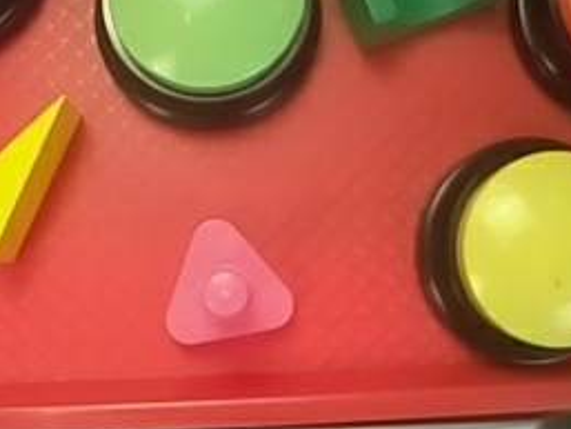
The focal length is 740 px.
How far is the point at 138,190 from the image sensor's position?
333 mm

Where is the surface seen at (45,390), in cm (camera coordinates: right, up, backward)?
(-10.7, -7.8, -31.7)

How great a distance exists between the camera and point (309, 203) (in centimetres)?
33.8

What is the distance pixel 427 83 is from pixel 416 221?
65 mm

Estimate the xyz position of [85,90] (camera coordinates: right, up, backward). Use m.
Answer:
(-0.092, 0.058, -0.337)

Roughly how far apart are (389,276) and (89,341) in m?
0.139

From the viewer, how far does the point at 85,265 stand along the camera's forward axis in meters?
0.328

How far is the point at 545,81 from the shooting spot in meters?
0.348

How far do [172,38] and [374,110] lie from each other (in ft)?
0.326

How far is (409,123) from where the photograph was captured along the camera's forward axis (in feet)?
1.133

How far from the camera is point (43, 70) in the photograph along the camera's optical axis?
337 mm

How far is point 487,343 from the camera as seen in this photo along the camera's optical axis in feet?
1.053

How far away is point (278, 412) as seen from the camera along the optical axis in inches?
12.35

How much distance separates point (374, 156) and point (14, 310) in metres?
0.178

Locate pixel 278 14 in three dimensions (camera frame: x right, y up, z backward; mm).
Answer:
(-3, 82, -308)

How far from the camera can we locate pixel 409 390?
321 mm

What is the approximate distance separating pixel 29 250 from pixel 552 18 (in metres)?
0.255

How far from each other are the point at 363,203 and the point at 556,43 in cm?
11.1
